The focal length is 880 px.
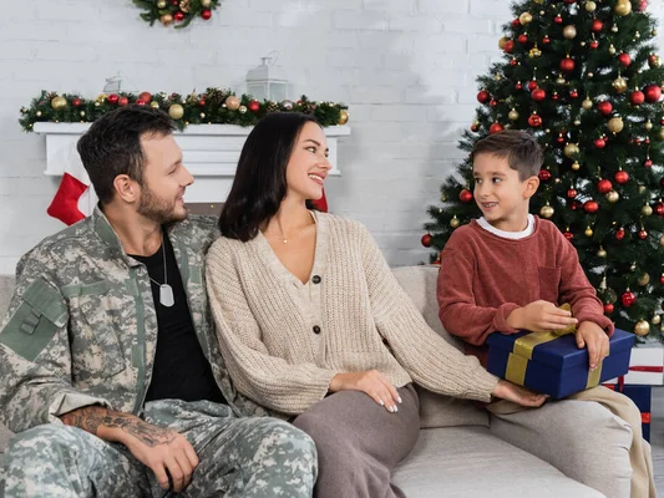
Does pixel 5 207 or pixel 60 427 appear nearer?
pixel 60 427

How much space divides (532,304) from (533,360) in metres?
0.13

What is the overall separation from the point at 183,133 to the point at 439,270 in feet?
5.99

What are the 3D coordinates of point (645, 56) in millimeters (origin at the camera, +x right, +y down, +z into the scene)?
(1235, -757, 3454)

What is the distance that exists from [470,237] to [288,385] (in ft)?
2.17

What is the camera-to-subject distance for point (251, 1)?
438 cm

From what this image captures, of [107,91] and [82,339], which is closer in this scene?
[82,339]

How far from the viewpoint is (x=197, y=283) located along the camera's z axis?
2.18 m

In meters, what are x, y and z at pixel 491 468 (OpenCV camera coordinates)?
(0.37, 0.50, 2.02)

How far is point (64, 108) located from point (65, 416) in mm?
2274

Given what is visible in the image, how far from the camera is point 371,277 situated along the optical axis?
2292 millimetres

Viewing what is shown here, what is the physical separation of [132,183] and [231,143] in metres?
1.87

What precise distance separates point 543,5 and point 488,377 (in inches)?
77.3

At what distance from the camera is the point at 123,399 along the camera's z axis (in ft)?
6.62

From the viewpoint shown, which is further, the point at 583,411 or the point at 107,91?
the point at 107,91

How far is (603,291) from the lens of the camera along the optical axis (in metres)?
3.44

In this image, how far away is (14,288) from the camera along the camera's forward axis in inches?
88.1

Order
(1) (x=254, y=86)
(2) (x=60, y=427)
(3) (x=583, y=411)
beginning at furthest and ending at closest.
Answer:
1. (1) (x=254, y=86)
2. (3) (x=583, y=411)
3. (2) (x=60, y=427)

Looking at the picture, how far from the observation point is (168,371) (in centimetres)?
212

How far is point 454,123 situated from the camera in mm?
4657

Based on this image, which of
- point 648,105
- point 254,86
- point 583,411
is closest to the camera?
point 583,411

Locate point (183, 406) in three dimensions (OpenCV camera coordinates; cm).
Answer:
(-35, 37, 207)

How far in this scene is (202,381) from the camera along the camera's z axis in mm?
2156
